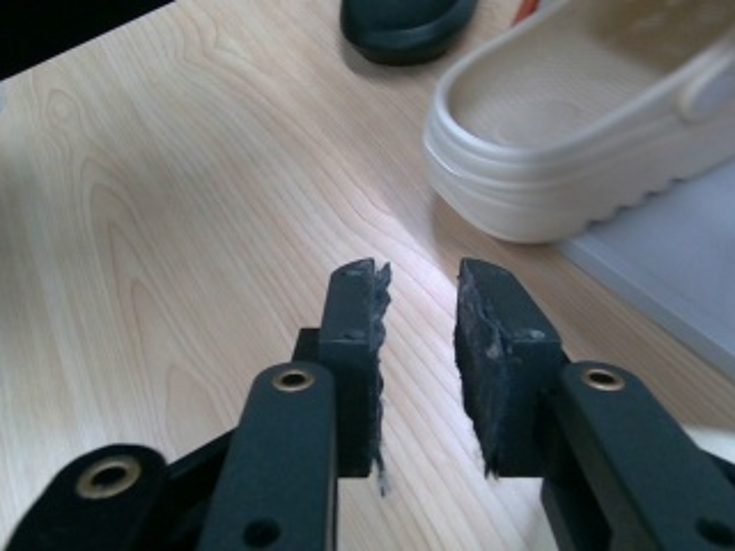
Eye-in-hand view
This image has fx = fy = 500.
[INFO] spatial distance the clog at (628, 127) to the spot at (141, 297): 23.6 cm
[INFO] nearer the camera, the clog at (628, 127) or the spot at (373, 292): the spot at (373, 292)
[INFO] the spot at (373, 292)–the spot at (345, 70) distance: 28.4 cm
